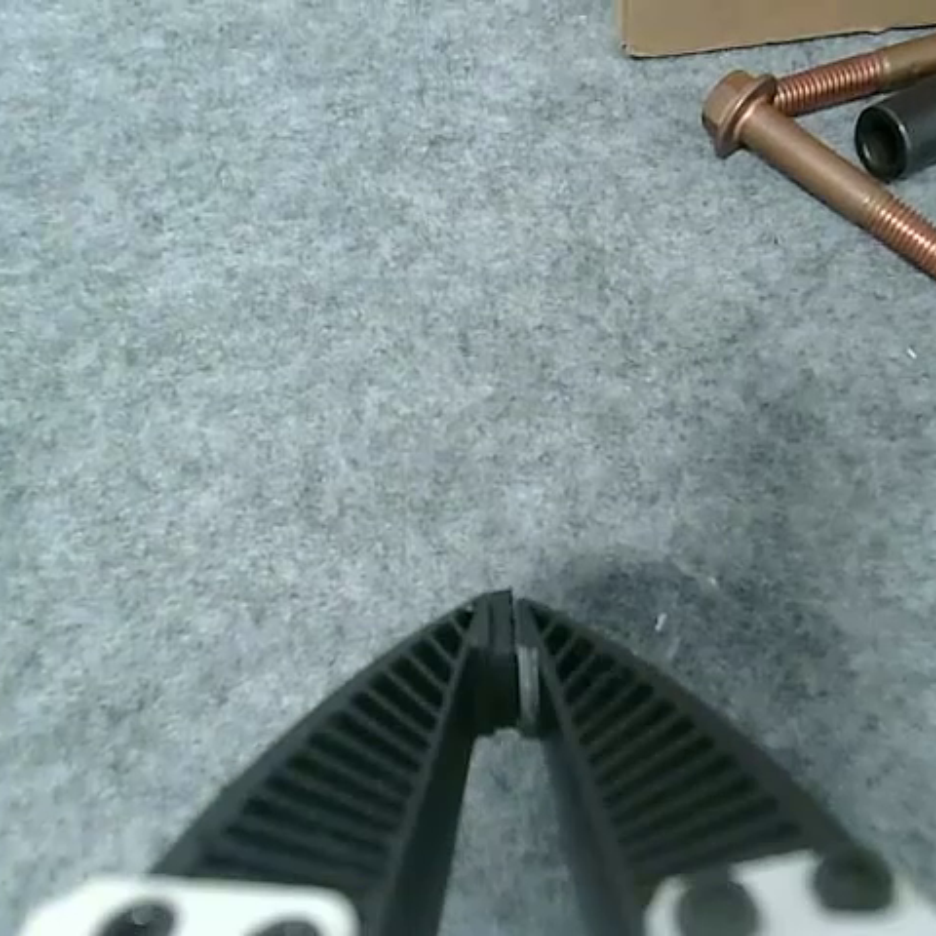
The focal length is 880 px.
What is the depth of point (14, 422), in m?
0.19
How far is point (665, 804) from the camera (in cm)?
8.9
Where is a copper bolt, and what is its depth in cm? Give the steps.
Location: (738, 116)
Edge pixels: (714, 88), (930, 276)
Span in pixels = sqrt((930 - 714)^2 + (276 - 88)^2) = 286 px
Real span: about 6.6 cm
Depth = focal length * real span / span in pixels = 880 * 6.6 / 286 = 20.3 cm
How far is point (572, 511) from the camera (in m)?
0.18
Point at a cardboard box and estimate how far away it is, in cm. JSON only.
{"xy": [660, 28], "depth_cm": 22.5}
